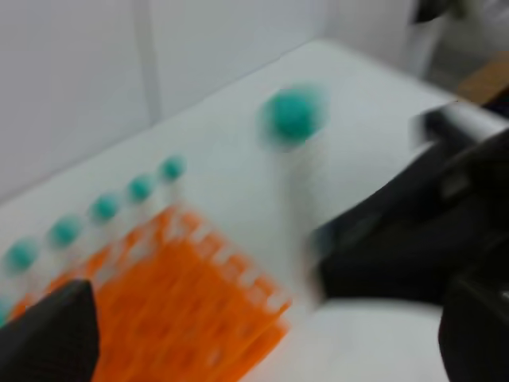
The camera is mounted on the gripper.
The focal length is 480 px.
> Determine how far the end effector tips are from the rack located at (183, 295). Give it in m. Roughly is fine.
0.33 metres from the fingertips.
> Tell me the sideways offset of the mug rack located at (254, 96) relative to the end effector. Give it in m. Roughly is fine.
I can't tell, because I don't see any mug rack.
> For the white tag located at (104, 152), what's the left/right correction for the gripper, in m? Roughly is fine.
I can't tell, because I don't see any white tag.
